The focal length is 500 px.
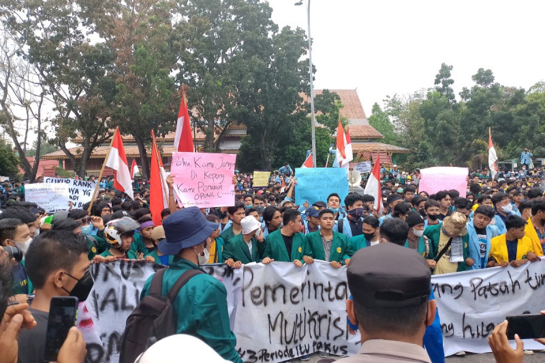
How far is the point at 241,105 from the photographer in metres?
32.1

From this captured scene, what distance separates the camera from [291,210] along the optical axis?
590cm

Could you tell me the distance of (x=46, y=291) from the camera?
2.46 m

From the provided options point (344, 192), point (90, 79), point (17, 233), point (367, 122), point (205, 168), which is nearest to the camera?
point (17, 233)

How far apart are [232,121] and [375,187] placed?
78.7ft

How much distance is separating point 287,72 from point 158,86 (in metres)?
9.44

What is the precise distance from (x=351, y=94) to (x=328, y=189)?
47.3 metres

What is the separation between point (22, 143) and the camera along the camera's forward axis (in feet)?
105

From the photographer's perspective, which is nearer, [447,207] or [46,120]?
[447,207]

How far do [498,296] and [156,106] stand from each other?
23.4 metres

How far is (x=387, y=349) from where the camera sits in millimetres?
1557

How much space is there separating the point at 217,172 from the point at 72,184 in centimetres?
378

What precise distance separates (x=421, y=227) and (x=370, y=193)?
390cm

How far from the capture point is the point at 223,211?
8.15 metres

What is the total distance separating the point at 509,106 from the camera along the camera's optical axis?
123 ft

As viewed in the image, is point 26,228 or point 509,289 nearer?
point 26,228

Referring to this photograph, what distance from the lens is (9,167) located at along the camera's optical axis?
111 feet

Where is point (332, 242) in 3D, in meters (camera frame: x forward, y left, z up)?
(5.98, -0.71, -0.73)

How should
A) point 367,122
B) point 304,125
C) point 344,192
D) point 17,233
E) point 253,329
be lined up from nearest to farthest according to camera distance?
point 17,233 < point 253,329 < point 344,192 < point 304,125 < point 367,122

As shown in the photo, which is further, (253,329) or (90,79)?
(90,79)

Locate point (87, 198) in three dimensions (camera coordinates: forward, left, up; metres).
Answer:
(9.55, 3.52, -0.32)

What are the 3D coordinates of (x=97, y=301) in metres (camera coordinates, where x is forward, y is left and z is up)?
(4.78, 1.67, -1.14)

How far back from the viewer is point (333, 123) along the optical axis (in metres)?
35.9
